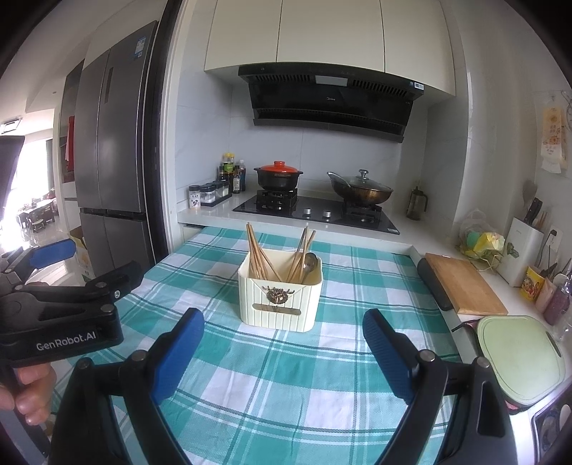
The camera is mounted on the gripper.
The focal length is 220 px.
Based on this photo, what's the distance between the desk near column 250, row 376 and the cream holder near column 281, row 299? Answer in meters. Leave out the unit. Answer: 0.156
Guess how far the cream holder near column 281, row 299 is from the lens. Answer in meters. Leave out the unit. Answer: 0.408
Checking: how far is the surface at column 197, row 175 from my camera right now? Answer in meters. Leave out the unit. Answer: 1.049
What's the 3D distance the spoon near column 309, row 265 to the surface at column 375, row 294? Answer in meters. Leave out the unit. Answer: 0.234
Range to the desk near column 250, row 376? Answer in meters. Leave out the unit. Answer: 0.337
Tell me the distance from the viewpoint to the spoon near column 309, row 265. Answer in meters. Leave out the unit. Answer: 0.498
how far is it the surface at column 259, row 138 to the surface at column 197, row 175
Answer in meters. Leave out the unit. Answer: 0.489
